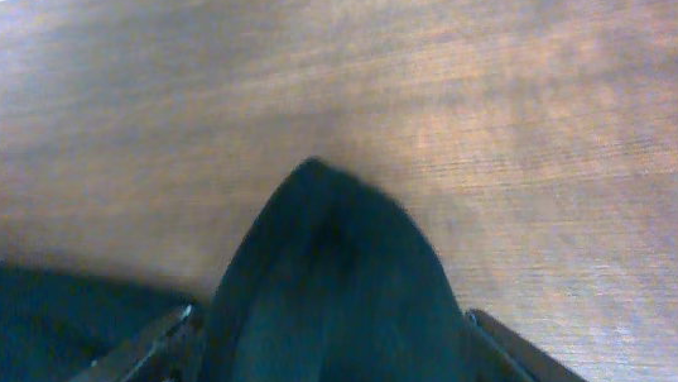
From where the picture was taken, the spot at pixel (142, 163) is about 20.9 cm away.
The distance from the camera to the spot at pixel (46, 137) is 22.6 cm.
From the spot at pixel (339, 308) to the spot at pixel (674, 113) it is 15.4 cm.
The distance between the lens and the spot at pixel (674, 113) is 16.2 cm.
Measured from the camera, the spot at pixel (572, 113) is 17.0 cm away.
The spot at pixel (339, 308) is at a depth of 17.2 cm.
